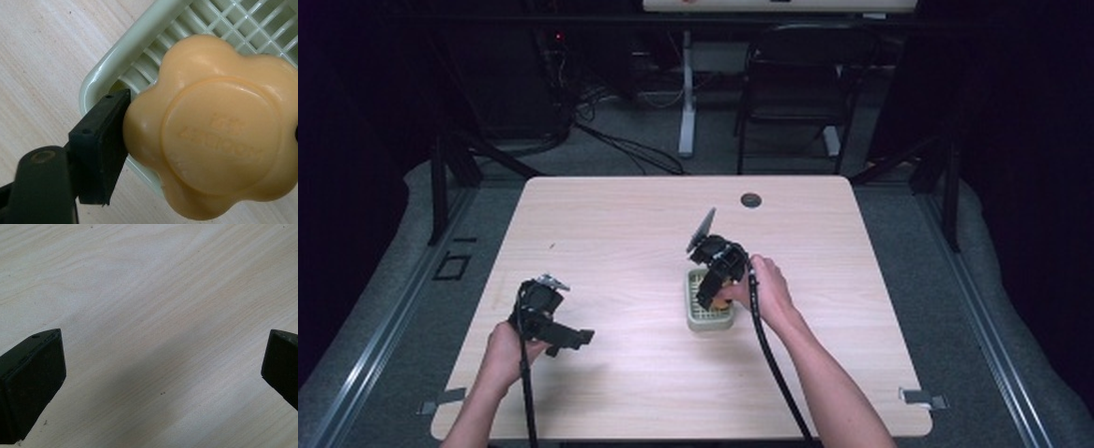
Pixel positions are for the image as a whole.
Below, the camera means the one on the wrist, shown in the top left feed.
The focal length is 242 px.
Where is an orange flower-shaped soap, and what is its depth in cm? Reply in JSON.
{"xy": [216, 124], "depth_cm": 7.1}
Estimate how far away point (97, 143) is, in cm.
6.6
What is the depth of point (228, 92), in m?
0.069
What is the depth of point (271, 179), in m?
0.074
